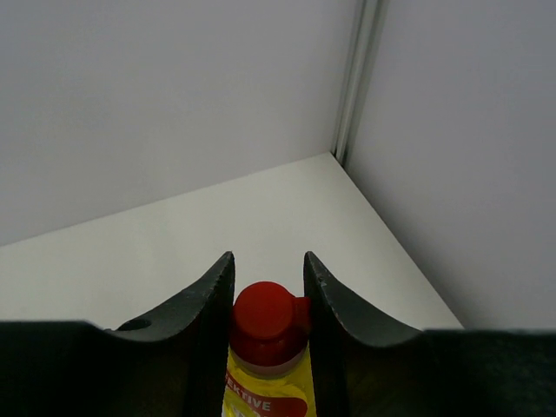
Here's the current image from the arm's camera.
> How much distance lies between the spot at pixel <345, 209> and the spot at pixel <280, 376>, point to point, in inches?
About 19.5 inches
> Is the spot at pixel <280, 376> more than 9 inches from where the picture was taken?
No
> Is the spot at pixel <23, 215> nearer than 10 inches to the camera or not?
No
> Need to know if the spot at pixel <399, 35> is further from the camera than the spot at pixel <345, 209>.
No
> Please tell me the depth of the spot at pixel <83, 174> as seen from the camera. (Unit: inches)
About 19.5 inches
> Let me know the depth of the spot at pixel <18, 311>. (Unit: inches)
About 18.4 inches
